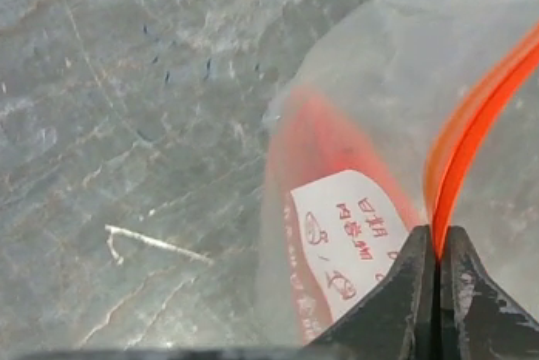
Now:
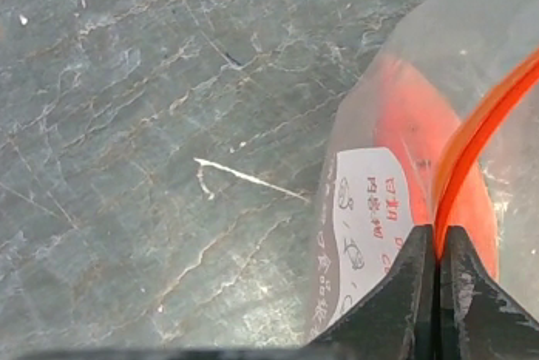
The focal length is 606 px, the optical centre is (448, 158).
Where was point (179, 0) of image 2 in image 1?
[95, 85]
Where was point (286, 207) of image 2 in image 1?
[191, 269]
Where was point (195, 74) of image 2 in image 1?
[108, 150]
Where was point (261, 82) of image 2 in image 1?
[170, 157]
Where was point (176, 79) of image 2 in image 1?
[90, 155]
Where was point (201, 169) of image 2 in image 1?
[112, 235]
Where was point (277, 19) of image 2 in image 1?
[185, 101]
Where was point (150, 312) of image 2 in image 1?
out of view
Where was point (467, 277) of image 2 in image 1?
on the gripper
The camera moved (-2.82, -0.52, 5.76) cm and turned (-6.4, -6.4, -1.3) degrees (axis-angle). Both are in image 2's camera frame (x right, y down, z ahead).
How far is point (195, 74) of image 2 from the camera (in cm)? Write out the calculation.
In image 1: (108, 150)
Lens distortion: small
With the camera's turn undone = (108, 150) rotated by (6.4, 6.4, 1.3) degrees = (191, 77)
Shift in x = 191 - 195 = -4 px, too small to triangulate
Depth by eye ~ 34.5 cm
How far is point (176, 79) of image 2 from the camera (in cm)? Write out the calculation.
In image 1: (90, 155)
Lens distortion: small
With the camera's turn undone = (90, 155) rotated by (6.4, 6.4, 1.3) degrees = (175, 82)
Shift in y = 82 - 79 = 3 px, too small to triangulate
Depth by eye ~ 34.4 cm
